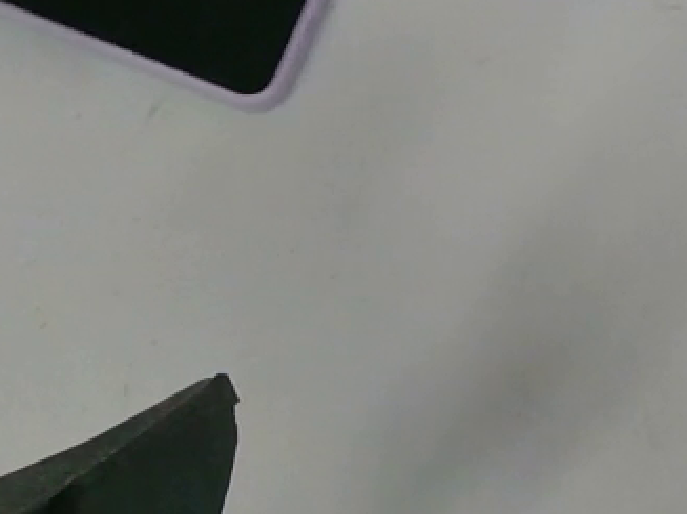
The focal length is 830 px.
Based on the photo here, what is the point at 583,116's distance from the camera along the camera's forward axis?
0.323 m

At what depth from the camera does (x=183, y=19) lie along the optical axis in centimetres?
34.0

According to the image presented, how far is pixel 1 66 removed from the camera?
1.143 feet

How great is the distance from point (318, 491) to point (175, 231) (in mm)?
113

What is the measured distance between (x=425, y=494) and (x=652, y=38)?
20.4 cm

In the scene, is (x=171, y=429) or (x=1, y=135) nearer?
(x=171, y=429)

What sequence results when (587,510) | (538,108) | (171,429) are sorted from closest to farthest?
(171,429), (587,510), (538,108)

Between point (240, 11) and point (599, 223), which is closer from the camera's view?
point (599, 223)

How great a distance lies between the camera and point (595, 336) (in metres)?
0.307

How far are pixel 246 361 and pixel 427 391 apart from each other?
69mm

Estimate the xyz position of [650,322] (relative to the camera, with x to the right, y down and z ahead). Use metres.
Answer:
(0.119, 0.025, 0.306)

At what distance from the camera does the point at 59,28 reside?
348mm

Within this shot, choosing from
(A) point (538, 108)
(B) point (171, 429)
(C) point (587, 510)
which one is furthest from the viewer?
(A) point (538, 108)

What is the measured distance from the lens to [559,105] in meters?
0.324

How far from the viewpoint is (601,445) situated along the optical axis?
299mm

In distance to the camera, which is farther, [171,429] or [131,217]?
[131,217]

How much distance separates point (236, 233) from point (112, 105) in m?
0.071

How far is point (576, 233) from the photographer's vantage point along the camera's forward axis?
1.032 feet

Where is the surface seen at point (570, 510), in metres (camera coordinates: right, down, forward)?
(0.085, 0.096, 0.296)

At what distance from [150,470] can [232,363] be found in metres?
0.203

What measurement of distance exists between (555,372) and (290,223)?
0.384 feet

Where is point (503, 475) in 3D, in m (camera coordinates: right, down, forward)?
(0.060, 0.082, 0.301)

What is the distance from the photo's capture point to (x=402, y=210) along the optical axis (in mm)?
323
